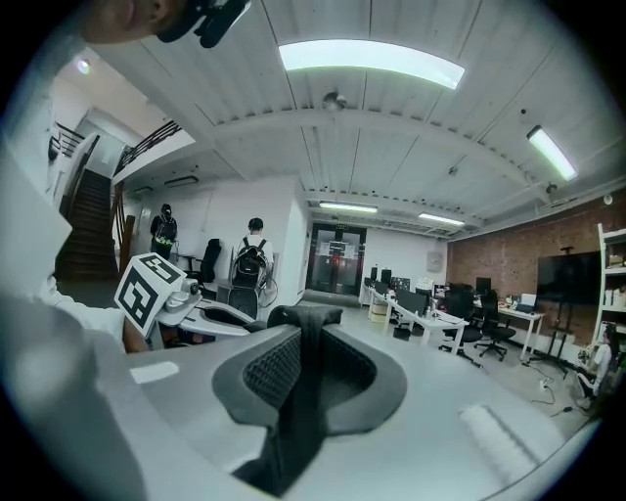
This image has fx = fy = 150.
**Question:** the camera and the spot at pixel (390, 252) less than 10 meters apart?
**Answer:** yep

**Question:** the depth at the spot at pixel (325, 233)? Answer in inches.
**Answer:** Looks like 180.3 inches.

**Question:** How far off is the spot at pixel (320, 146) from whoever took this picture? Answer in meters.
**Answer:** Approximately 1.831 meters.

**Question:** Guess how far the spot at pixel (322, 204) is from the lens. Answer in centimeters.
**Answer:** Maybe 280.2 centimeters.

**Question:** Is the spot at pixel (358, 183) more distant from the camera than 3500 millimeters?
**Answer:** nope

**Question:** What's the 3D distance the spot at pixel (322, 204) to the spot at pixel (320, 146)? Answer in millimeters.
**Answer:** 1127 millimeters

